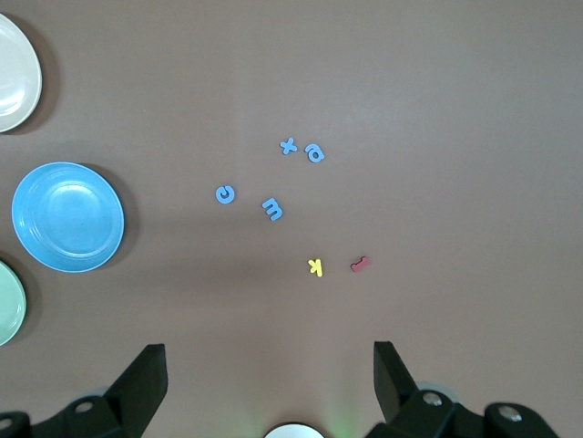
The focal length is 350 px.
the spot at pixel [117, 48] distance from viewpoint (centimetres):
59
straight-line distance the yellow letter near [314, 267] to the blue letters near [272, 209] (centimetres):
13
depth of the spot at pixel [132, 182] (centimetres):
63
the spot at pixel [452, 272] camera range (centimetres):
65
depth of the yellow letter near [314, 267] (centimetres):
65
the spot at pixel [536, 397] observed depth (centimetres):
70
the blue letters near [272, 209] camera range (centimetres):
63
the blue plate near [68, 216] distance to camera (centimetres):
63
